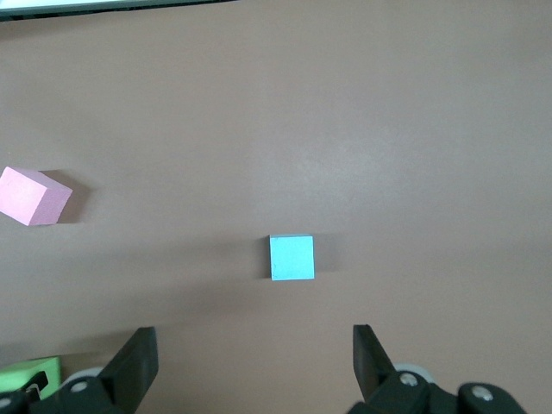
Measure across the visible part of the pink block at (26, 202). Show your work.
Actual size ≈ 7.7 cm
Edge pixels: (17, 221), (42, 173)
Size in pixels = √((42 − 17)² + (221 − 173)²) = 54 px
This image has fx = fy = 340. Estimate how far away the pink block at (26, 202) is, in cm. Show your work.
Depth = focal length × actual size / size in pixels = 340 × 7.7 / 54 = 48.5 cm
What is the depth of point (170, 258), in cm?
51.6
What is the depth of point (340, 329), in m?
0.52
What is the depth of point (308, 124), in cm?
51.7
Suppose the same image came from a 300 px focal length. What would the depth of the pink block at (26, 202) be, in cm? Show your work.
Depth = focal length × actual size / size in pixels = 300 × 7.7 / 54 = 42.8 cm
